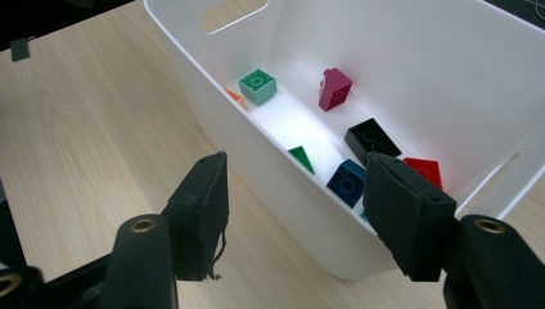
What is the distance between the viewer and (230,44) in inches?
11.54

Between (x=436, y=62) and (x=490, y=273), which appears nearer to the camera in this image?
(x=490, y=273)

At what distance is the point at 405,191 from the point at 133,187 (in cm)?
27.3

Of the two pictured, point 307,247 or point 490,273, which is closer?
point 490,273

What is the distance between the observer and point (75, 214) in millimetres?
269

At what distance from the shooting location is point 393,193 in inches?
3.22

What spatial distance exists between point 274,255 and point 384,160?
0.184m

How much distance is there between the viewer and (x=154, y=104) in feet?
1.105

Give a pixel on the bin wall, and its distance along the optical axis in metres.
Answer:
[451, 58], 0.224 metres

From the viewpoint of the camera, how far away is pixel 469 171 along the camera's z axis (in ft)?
0.791

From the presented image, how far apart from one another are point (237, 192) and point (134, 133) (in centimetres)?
14.1

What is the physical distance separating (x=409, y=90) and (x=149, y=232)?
0.902ft

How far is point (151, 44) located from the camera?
1.288ft

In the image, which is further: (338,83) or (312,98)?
(312,98)

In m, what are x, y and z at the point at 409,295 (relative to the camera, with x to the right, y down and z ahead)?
(0.115, 0.118, 0.233)

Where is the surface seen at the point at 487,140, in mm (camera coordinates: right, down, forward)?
(174, -11, 223)

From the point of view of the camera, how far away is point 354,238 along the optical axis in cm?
13.5

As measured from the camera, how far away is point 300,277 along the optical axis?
240 millimetres
